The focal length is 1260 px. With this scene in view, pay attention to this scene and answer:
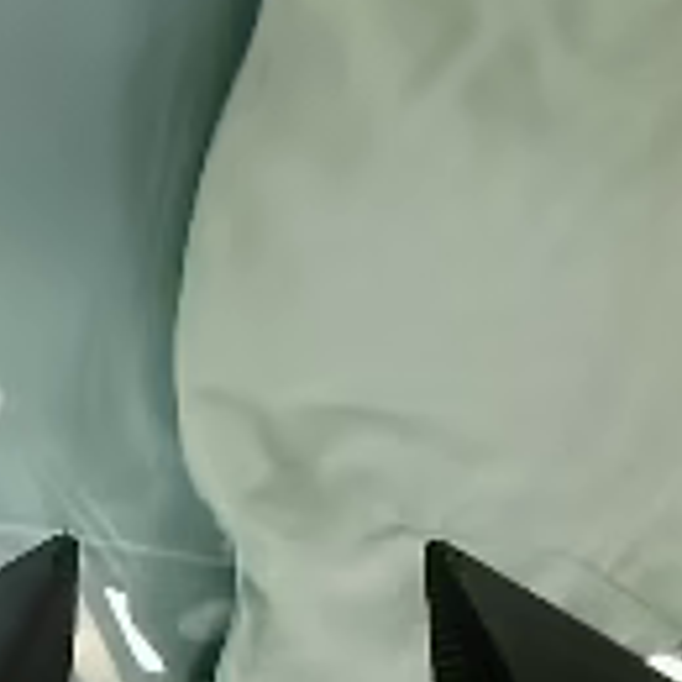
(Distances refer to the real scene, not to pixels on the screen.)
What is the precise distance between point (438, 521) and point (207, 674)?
6.9cm

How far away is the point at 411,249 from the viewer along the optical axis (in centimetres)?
27.0

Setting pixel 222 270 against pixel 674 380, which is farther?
pixel 674 380

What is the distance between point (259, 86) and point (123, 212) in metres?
0.034

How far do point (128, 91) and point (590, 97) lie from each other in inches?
4.46

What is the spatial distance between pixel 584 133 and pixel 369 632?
136mm

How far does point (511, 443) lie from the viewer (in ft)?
1.057

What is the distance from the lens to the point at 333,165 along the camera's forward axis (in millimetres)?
248

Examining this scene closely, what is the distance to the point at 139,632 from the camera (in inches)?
10.97

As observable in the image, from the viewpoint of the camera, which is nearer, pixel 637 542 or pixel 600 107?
pixel 600 107

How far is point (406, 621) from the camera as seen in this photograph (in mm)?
331

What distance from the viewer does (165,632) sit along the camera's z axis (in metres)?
0.284

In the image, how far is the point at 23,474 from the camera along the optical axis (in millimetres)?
240

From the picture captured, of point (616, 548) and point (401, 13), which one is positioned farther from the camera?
point (616, 548)

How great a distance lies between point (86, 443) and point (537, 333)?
0.118 metres

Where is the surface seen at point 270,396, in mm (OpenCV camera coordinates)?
(-15, 12, 264)

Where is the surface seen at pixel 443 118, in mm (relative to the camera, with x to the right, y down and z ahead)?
(21, -45, 260)

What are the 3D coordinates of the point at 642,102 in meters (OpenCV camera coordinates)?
(0.068, -0.054, 0.293)

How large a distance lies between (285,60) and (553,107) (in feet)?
0.236

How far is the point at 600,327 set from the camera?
0.322 m

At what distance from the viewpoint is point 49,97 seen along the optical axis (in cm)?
20.9
